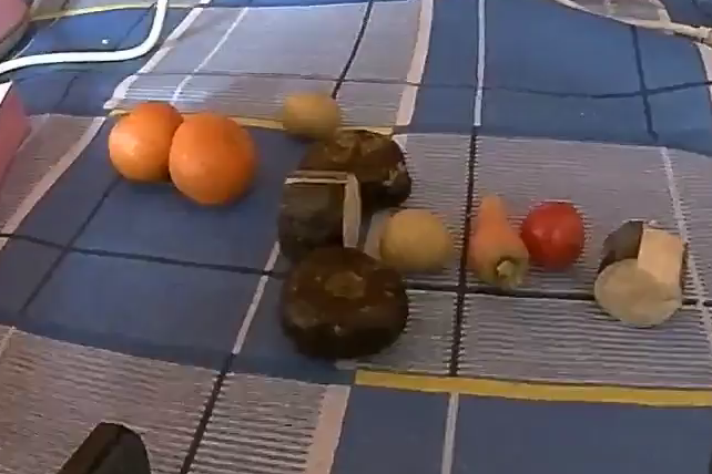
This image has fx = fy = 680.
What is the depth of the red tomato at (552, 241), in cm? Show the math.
Actual size ≈ 2.7 cm
Opposite edges: (552, 201), (552, 270)
Size in the image = 270 - 201 = 69 px
Distance = focal length * actual size / size in the image = 680 * 2.7 / 69 = 26.6 cm
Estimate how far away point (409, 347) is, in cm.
23.9
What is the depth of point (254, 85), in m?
0.38
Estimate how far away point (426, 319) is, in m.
0.25
